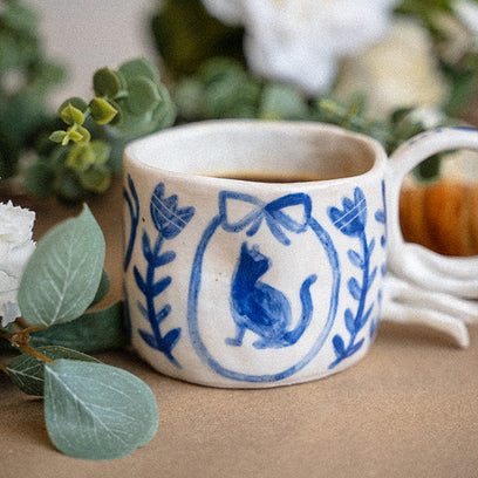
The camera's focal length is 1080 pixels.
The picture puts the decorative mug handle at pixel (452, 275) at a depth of 38.1cm.
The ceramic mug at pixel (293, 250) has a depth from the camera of 33.3cm.
